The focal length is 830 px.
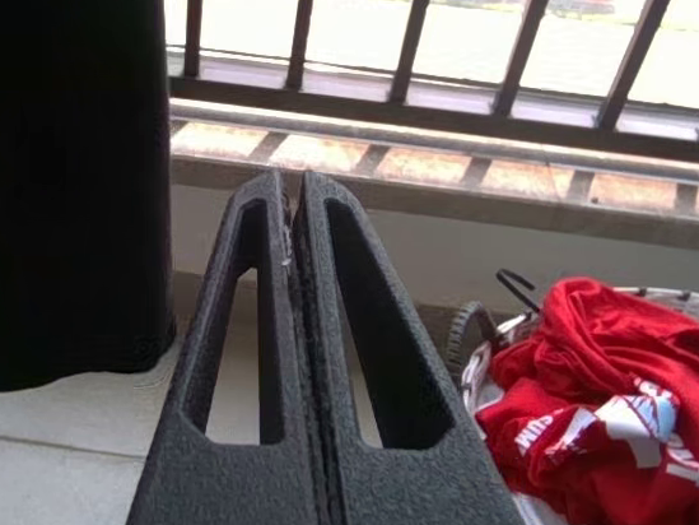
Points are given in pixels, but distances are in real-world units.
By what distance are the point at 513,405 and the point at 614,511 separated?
0.103m

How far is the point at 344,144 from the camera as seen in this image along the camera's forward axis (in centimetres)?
102.9

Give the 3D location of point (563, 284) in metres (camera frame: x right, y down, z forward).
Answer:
(0.182, 0.018, 0.773)

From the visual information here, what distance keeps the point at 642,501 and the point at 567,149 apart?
55.6cm

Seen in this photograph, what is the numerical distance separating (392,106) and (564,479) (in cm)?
53.2

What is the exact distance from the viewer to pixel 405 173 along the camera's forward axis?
3.318 ft

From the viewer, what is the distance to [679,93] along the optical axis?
1089 mm

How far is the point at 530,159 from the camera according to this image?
1.063 metres

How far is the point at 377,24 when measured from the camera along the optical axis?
39.82 inches

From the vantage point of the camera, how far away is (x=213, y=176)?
981mm

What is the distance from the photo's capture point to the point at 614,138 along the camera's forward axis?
41.27 inches

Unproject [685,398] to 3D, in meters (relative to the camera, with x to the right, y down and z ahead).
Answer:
(0.230, 0.093, 0.631)

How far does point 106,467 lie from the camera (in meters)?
0.956

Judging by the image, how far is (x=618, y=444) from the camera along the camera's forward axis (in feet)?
1.988

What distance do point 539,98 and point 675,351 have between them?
0.471 m

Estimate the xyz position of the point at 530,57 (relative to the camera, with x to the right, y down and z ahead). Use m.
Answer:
(0.213, -0.249, 1.047)

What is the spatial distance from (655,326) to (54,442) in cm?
65.9
